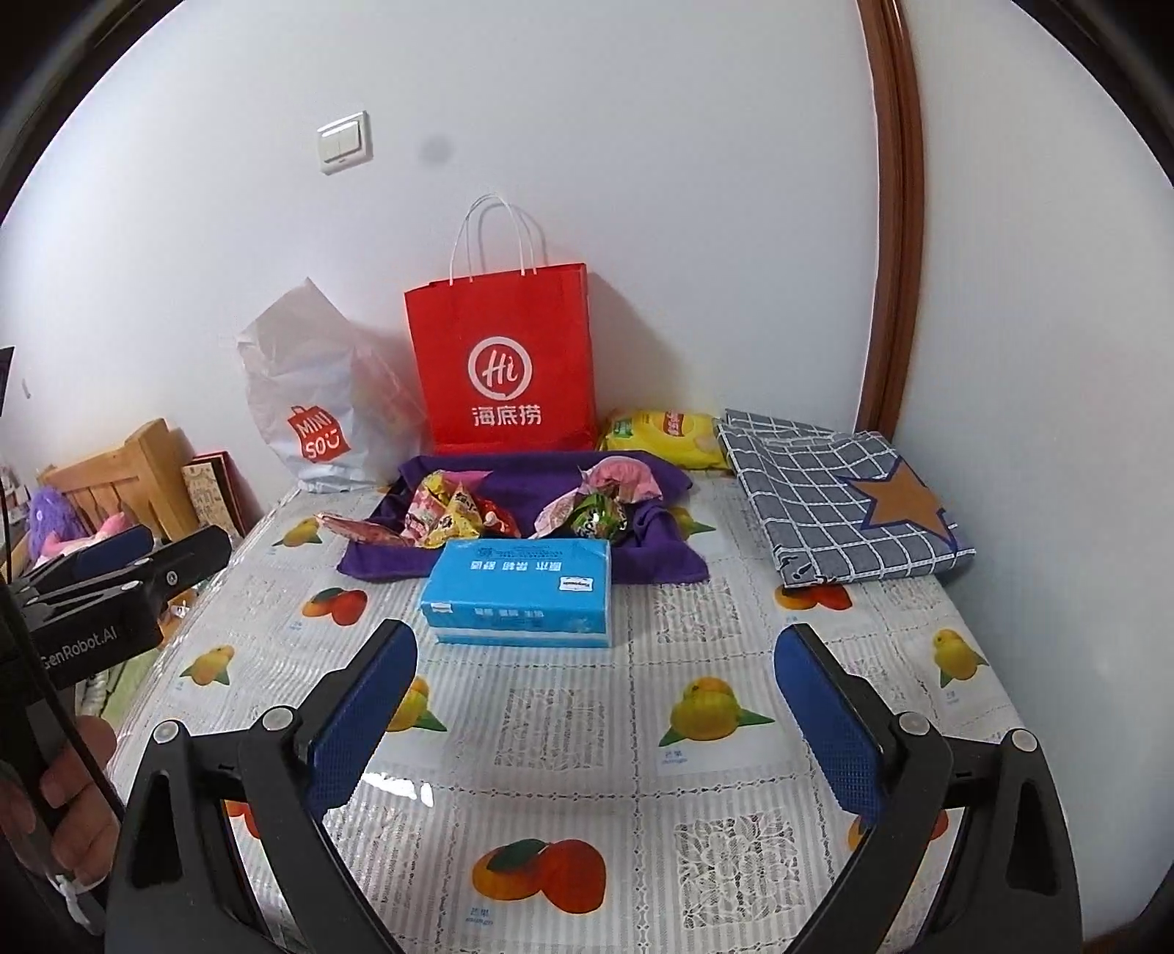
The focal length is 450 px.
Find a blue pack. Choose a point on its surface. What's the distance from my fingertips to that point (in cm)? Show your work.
Where the fingertips would meet: at (599, 623), depth: about 12.9 cm
Blue pack: at (486, 591), depth: about 35.3 cm
Forward = object depth - fingertip depth = 35.3 - 12.9 = 22.4 cm
Right of the fingertips: about -8.9 cm
Down from the fingertips: about 3.8 cm
Straight-line distance = sqrt(forward^2 + right^2 + down^2) = sqrt(22.4^2 + (-8.9)^2 + 3.8^2) = 24.4 cm
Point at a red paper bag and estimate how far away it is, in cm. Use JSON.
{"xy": [503, 343], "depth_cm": 52.9}
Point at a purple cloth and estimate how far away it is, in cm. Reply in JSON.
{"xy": [523, 481], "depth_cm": 59.6}
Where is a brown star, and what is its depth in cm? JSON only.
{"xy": [899, 494], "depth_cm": 48.9}
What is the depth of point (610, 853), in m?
0.219
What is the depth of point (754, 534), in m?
0.491
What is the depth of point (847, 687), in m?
0.080
